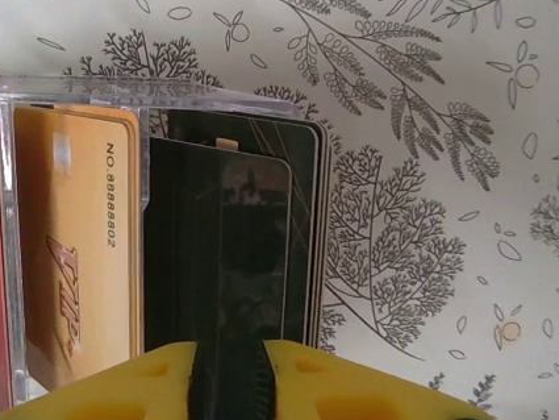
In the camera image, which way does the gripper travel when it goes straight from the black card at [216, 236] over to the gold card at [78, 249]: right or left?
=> left
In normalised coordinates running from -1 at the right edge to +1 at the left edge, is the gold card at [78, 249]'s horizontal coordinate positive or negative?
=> positive
